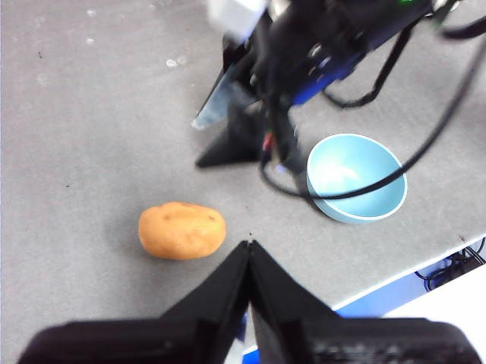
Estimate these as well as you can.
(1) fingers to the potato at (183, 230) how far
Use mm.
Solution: Estimated at 237 millimetres.
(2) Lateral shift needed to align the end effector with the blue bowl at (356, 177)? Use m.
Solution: 0.143 metres to the right, more or less.
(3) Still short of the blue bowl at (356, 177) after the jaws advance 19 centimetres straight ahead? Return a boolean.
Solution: true
